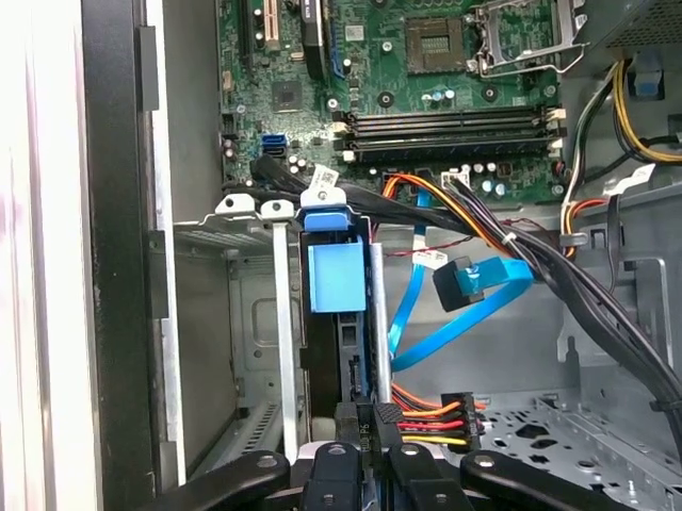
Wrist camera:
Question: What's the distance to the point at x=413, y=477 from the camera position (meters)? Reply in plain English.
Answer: The point at x=413, y=477 is at a depth of 0.10 m.

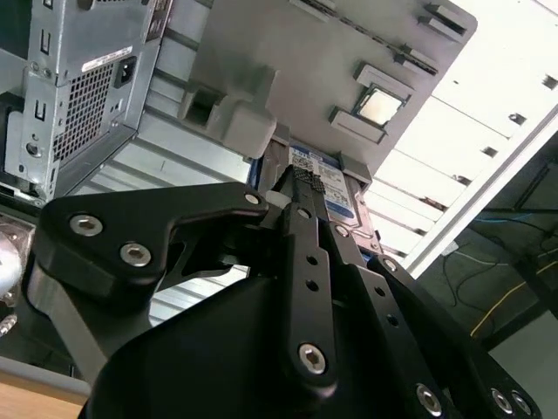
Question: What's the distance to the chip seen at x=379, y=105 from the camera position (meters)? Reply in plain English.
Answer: The chip seen at x=379, y=105 is at a depth of 0.33 m.

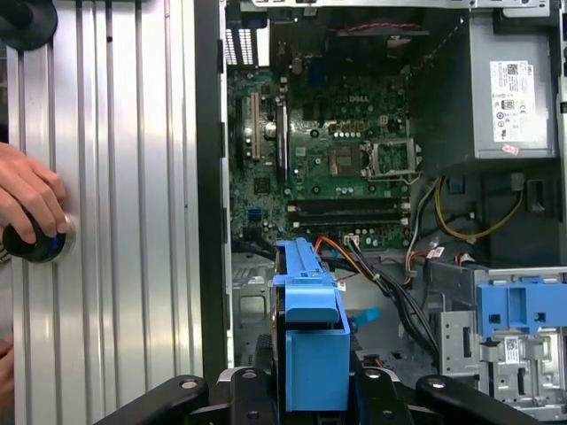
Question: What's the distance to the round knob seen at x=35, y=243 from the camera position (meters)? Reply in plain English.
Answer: The round knob seen at x=35, y=243 is at a depth of 0.42 m.

